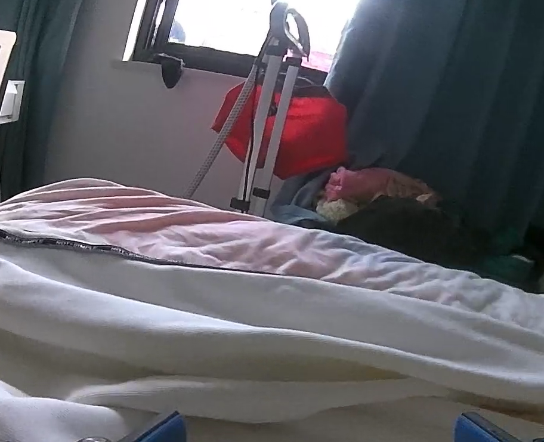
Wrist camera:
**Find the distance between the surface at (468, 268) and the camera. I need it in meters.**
1.147

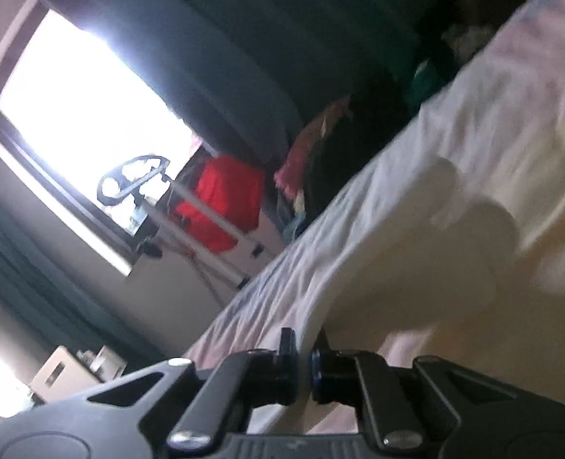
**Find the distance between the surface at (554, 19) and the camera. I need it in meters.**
0.283

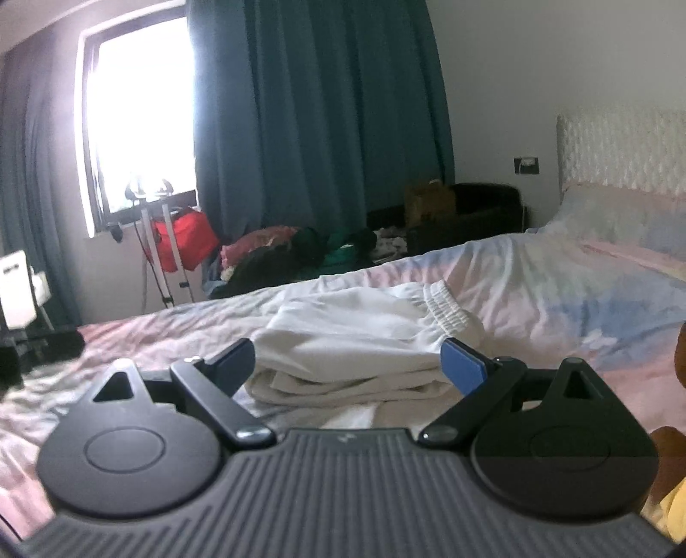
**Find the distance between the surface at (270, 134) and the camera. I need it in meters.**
1.603

